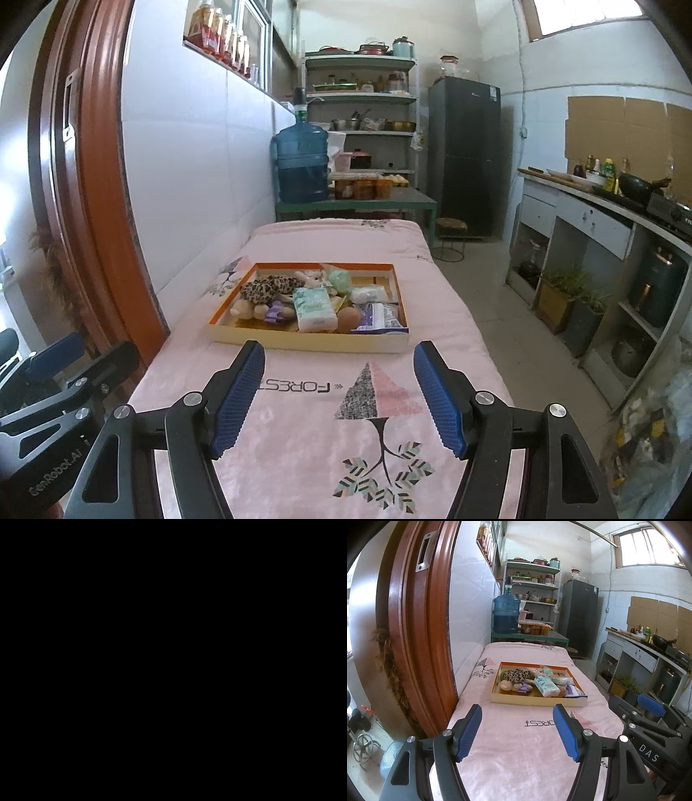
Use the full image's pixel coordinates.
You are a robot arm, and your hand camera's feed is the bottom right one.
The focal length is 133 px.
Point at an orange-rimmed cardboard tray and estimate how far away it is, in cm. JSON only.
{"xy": [536, 702], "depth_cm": 37.7}
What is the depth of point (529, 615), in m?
2.24
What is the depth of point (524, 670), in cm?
46.5
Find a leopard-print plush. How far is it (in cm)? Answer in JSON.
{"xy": [517, 674], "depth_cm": 41.9}
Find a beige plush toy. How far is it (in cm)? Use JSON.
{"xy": [507, 685], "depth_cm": 40.3}
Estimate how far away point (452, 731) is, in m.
0.07
